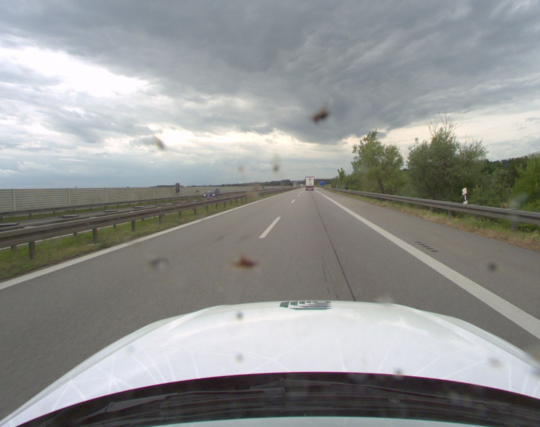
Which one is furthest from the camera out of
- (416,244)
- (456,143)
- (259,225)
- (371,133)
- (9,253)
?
(371,133)

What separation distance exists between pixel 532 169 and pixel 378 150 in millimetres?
23066

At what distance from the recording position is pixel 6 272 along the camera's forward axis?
6.26 meters

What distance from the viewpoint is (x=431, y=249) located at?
6776mm

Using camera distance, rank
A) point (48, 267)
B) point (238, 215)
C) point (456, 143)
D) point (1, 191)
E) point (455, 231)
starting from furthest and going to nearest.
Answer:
1. point (1, 191)
2. point (456, 143)
3. point (238, 215)
4. point (455, 231)
5. point (48, 267)

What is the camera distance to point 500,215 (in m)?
8.35

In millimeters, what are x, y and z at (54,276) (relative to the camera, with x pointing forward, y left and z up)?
(5904, 3646, -1034)

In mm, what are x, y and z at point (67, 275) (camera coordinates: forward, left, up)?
(5966, 3484, -1027)

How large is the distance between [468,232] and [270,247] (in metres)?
5.89

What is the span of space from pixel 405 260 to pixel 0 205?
26751 mm

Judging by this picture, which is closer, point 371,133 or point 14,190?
point 14,190

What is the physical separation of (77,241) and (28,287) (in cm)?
466

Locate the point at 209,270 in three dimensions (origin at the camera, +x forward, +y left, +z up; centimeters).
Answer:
(591, 106, -99)

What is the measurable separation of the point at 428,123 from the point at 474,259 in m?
18.9

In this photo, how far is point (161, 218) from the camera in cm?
1543

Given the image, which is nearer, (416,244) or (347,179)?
(416,244)

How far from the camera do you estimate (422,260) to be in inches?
230

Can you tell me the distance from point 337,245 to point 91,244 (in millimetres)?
6498

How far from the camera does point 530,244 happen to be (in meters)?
6.60

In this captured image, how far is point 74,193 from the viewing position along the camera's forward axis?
96.7 feet

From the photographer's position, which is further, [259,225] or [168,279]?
[259,225]

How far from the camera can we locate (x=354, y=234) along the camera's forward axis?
917 cm

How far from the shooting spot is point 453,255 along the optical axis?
6.14 meters
